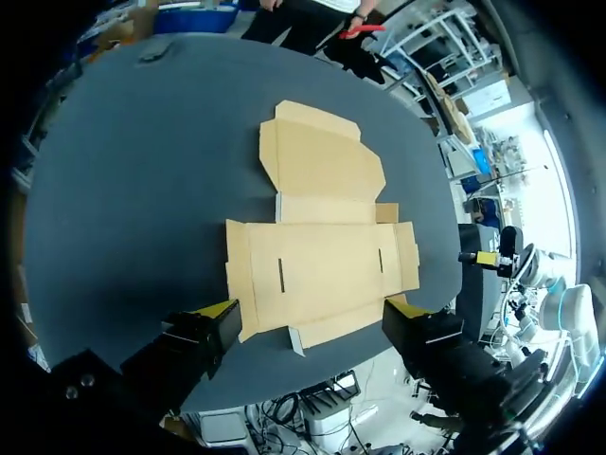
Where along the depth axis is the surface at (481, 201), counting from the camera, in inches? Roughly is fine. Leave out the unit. 109
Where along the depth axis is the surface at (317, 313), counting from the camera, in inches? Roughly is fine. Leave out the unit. 11
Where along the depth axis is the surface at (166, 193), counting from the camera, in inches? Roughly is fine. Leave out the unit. 8
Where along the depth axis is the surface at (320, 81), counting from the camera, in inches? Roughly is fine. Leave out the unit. 14
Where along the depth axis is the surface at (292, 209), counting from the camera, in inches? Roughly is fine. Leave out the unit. 11
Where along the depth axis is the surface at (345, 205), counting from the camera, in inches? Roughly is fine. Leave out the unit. 13
